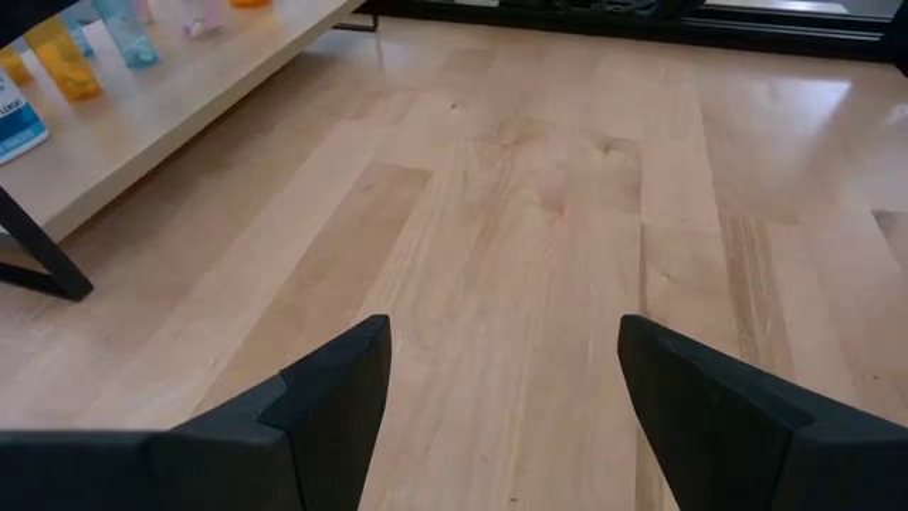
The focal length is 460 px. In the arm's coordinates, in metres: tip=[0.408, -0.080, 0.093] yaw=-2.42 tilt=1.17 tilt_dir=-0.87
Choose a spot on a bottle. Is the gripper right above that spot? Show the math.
Bottle: pixel (48, 37)
Where the gripper would land: (475, 494)
Gap right in the picture ≈ -0.264 m
Gap up in the picture ≈ 0.235 m
Picture right, in the arm's axes = (cos(yaw), sin(yaw)) = (cos(-2.42), sin(-2.42)) = (-0.751, -0.661)
Picture up, in the arm's axes = (-sin(yaw), cos(yaw)) = (0.661, -0.751)
Move = gap right * picture right + gap up * picture up = -0.264 * (-0.751, -0.661) + 0.235 * (0.661, -0.751) = (0.354, -0.002) m
Goal = tip + move = (0.408, -0.080) + (0.354, -0.002) = (0.762, -0.082) m
Distance to move = sqrt(0.354^2 + (-0.002)^2) = 0.354 m
Lined up (within 0.02 m)? 0.354 >= 0.02, so no
